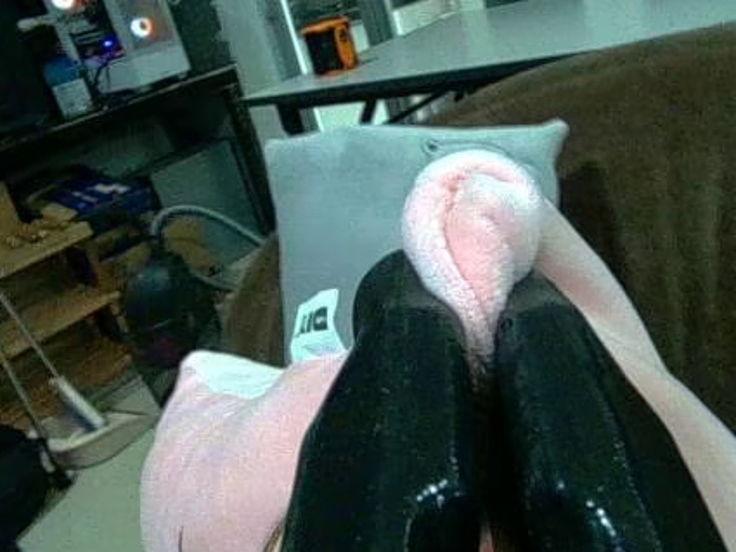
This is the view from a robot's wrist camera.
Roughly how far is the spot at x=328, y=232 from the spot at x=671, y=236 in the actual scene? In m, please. 0.301 metres
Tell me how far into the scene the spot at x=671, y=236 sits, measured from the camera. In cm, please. 60.4 centimetres
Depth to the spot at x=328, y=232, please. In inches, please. 23.1 inches
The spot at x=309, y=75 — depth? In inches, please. 47.7 inches
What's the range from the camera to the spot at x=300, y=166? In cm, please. 62.7 centimetres
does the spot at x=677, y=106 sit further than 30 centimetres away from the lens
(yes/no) Yes
